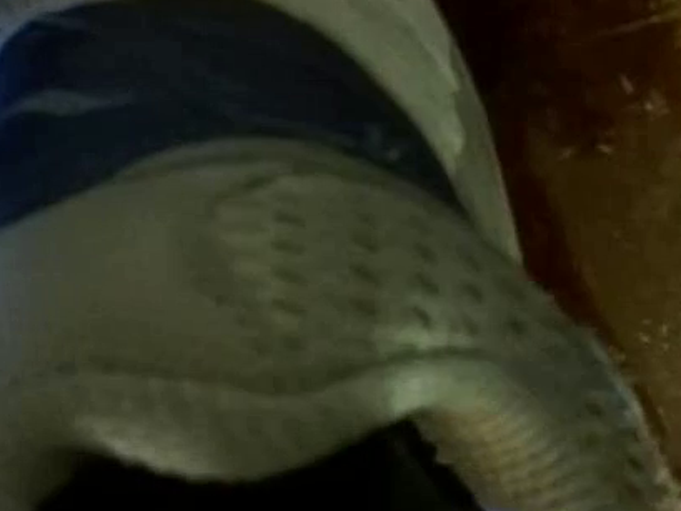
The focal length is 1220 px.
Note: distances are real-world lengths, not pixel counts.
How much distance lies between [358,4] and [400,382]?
67mm

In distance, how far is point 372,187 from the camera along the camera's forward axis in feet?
0.405

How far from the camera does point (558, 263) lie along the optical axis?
0.222 m

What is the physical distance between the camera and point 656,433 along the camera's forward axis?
23.8 centimetres

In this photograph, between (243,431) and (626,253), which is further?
(626,253)

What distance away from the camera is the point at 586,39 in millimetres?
202

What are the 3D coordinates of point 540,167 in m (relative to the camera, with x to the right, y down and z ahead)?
(0.035, -0.016, 0.213)

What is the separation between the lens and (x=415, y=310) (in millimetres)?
115

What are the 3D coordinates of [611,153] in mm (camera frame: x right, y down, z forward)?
(47, -18, 212)

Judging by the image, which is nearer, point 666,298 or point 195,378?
point 195,378

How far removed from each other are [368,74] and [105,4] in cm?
3.5

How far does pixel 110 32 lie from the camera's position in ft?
0.480

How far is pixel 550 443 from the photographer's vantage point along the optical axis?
0.398ft

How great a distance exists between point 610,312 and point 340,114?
10.6cm

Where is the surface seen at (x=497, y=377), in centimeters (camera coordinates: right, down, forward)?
(1.5, 1.2, 11.7)

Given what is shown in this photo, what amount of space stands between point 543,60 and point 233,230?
10.4cm

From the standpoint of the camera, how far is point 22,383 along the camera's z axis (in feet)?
0.355

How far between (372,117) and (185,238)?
3.4cm

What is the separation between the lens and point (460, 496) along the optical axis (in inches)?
4.49
